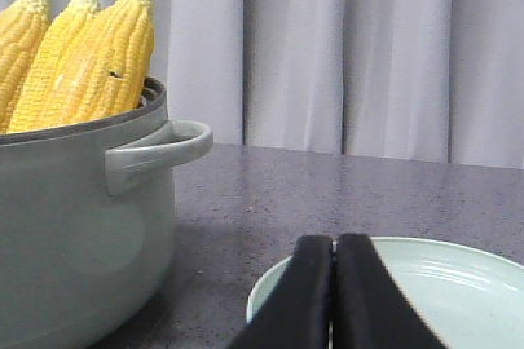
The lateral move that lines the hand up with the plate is 10.6 centimetres right.
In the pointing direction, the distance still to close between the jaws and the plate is 21.5 centimetres.
